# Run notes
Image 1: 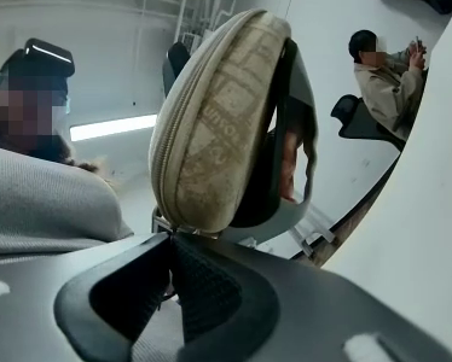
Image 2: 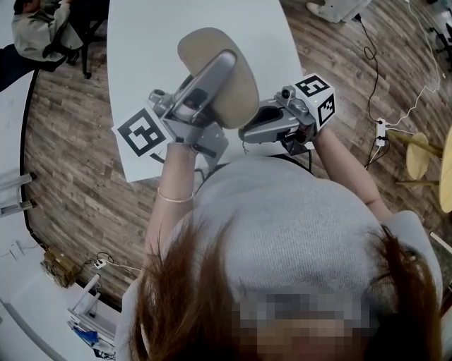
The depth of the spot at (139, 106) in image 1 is 249 centimetres.
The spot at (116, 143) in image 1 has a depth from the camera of 245 centimetres.
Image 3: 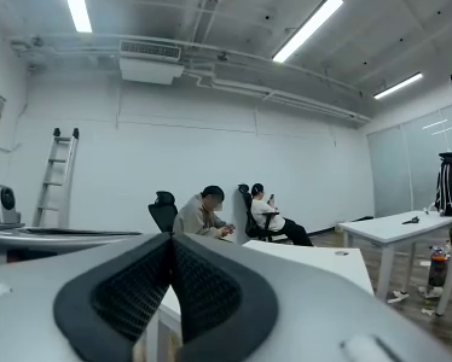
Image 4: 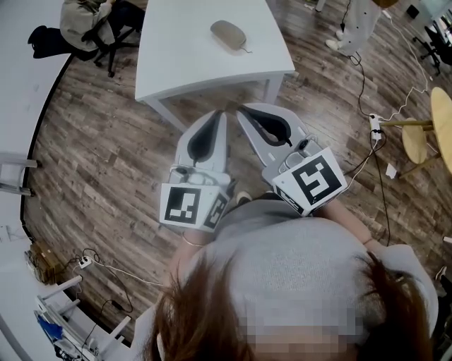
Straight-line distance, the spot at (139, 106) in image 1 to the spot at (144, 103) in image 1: 10 centimetres.
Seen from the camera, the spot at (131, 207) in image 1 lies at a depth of 279 centimetres.
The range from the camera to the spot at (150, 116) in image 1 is 212 centimetres.
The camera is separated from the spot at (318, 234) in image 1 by 268 centimetres.
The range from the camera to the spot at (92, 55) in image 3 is 184 centimetres.
